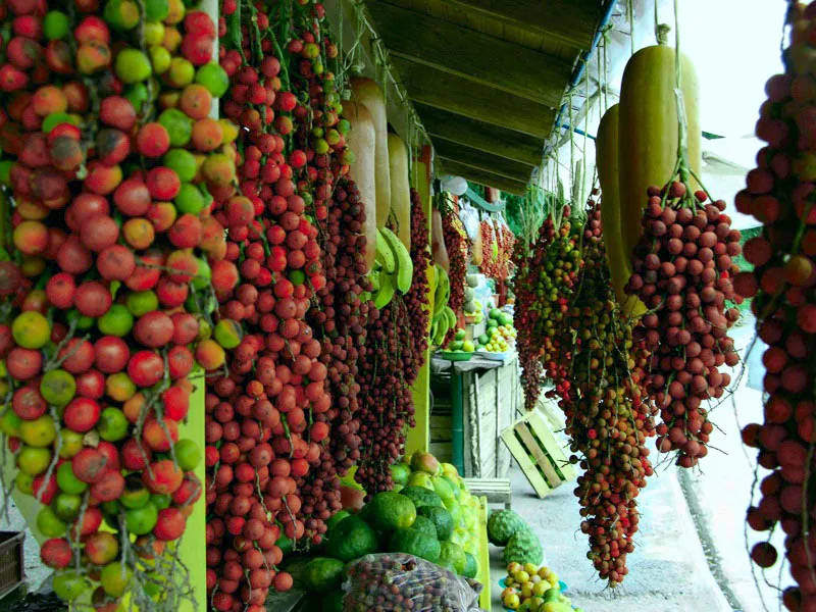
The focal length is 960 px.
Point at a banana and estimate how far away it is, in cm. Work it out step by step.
Location: (400, 260)
Edges: (387, 227), (409, 289)
Apparent size = sqrt((409 - 387)^2 + (289 - 227)^2) = 66 px
True size ≈ 15.3 cm
Depth = focal length * true size / apparent size = 960 * 15.3 / 66 = 222.5 cm
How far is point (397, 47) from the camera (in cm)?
257.0
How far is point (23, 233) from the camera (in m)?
1.178
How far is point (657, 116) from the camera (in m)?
1.803
